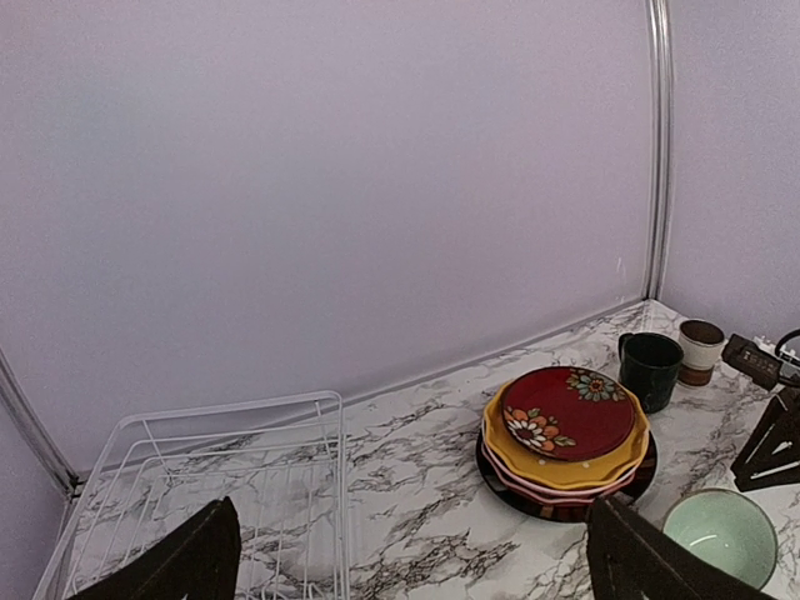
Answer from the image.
Along the tool axis, the green bowl seen at [720, 525] sits beyond the tool tip by 5.0 inches.
The vertical component of the green bowl seen at [720, 525]'s offset from the gripper axis, in the wrist image, is 9.2 inches down.
The lateral offset of the green bowl seen at [720, 525] from the gripper fingertips is 12.2 inches to the right.
